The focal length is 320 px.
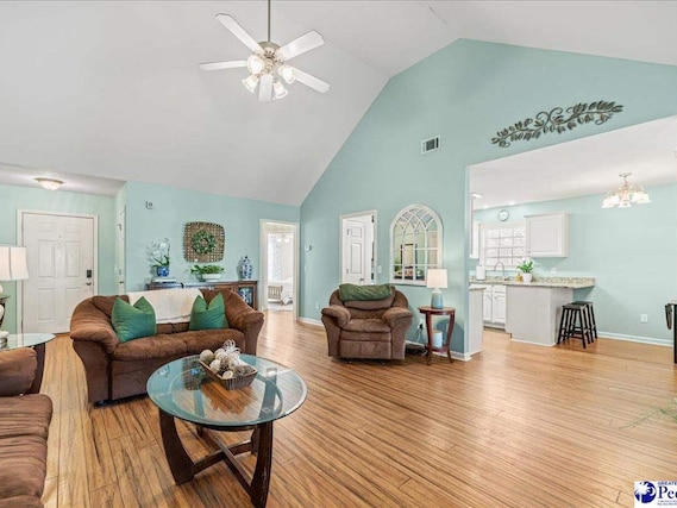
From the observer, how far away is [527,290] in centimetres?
527

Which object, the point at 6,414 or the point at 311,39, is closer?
the point at 6,414

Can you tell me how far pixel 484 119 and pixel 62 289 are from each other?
7.16 meters

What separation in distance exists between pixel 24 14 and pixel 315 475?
4.61m

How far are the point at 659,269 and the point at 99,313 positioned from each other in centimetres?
773

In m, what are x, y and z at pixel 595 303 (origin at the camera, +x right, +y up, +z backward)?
(4.50, -0.88, -5.71)

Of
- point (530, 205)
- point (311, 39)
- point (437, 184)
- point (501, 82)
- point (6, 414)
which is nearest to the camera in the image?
point (6, 414)

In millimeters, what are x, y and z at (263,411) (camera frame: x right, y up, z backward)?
(-395, -823, -1676)

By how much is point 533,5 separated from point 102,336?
4521 millimetres

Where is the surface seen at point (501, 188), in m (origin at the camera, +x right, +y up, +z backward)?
(2.72, 1.09, -5.41)

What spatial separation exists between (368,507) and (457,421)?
1219mm

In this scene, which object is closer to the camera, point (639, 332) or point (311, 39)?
point (311, 39)

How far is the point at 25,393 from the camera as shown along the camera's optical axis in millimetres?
2123

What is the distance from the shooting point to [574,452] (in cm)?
219

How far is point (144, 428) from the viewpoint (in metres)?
2.42

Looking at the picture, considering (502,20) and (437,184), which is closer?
(502,20)

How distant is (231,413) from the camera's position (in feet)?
5.42

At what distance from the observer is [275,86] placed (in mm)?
2894

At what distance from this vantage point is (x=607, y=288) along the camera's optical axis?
18.3 ft

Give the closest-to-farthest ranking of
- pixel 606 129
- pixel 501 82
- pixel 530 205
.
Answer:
pixel 606 129, pixel 501 82, pixel 530 205

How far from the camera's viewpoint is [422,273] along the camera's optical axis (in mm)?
4856

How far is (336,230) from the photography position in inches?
244

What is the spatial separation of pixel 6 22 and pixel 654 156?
270 inches
